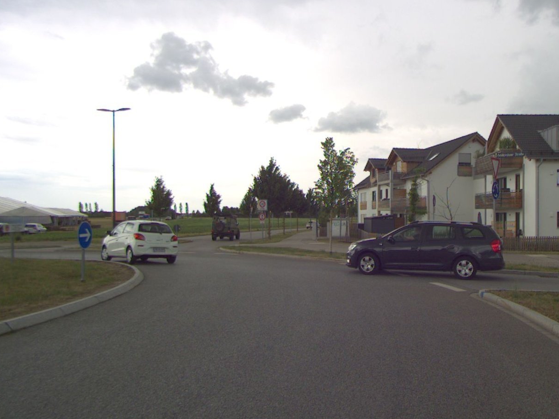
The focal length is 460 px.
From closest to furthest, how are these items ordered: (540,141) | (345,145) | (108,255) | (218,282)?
(218,282)
(108,255)
(540,141)
(345,145)

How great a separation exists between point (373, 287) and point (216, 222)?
30.1 meters

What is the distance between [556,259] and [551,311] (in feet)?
43.2

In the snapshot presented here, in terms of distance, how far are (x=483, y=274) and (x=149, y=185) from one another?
4072 centimetres

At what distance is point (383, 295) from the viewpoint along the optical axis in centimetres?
866

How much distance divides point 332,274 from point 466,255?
358 cm

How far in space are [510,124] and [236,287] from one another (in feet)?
102

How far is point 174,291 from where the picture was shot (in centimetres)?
930

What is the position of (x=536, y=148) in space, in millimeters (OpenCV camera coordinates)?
(18177, -4191, 30506)

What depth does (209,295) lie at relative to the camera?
876cm

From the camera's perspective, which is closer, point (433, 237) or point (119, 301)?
point (119, 301)

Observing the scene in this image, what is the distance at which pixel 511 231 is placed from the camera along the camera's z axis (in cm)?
3261

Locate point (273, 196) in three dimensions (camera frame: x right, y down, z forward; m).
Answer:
(-0.43, -1.04, 39.03)

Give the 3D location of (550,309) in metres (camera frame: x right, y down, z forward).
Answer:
(4.26, 1.51, 6.69)

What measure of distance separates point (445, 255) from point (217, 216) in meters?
29.0

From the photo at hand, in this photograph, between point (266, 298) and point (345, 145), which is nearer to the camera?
point (266, 298)

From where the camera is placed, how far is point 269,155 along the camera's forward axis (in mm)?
40074

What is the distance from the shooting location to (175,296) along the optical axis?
8.63 metres

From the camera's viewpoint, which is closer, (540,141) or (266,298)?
(266,298)

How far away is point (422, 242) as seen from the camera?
1201 cm

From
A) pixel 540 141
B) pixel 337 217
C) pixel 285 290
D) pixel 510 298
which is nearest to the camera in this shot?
pixel 510 298

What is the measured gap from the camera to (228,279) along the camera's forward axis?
11.3 metres

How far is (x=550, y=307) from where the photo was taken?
275 inches
